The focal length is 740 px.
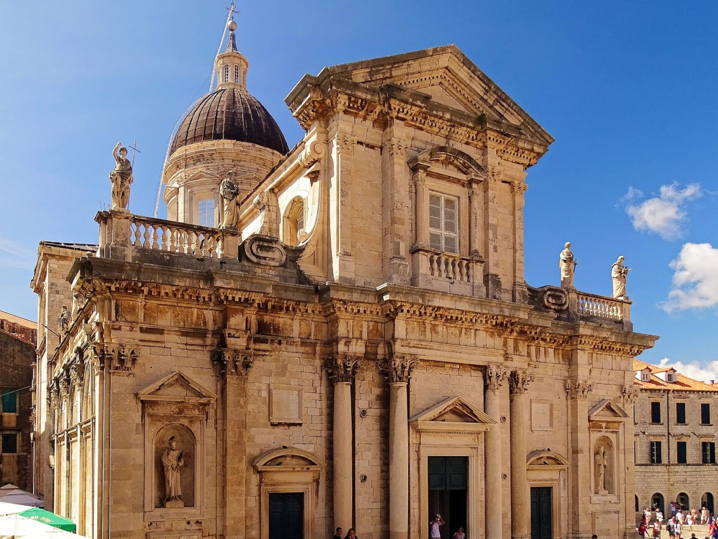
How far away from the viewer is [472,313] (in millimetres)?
16505

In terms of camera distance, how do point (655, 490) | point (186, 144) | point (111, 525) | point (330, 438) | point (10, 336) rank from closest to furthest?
point (111, 525)
point (330, 438)
point (186, 144)
point (10, 336)
point (655, 490)

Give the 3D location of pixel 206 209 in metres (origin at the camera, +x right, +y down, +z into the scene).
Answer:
(-5.15, -2.04, 24.85)

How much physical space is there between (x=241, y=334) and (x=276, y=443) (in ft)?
7.61

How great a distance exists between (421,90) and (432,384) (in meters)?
6.93

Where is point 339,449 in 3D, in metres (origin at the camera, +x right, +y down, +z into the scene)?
(-0.40, 3.69, 15.05)

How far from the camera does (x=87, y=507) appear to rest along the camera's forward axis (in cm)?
1378

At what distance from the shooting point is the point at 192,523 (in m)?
13.7

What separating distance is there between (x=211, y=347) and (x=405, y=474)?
190 inches

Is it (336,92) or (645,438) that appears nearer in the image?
(336,92)

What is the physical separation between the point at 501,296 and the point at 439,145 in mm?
3937

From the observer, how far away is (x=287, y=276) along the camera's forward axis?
15658 millimetres

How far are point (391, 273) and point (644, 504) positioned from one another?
30763mm

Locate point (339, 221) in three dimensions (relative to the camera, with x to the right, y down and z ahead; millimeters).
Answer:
(-410, -1033, 15872)

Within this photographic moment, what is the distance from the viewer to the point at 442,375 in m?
16.6

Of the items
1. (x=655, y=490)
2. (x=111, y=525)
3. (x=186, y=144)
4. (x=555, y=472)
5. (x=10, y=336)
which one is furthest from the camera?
(x=655, y=490)

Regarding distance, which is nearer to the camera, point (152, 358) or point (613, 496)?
point (152, 358)

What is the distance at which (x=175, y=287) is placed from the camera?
13.9 metres

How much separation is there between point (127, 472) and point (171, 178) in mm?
14510

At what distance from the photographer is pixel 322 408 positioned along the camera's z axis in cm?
1539

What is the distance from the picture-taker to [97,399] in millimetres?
13340

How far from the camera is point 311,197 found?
17.2 meters

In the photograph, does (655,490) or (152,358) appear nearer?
(152,358)
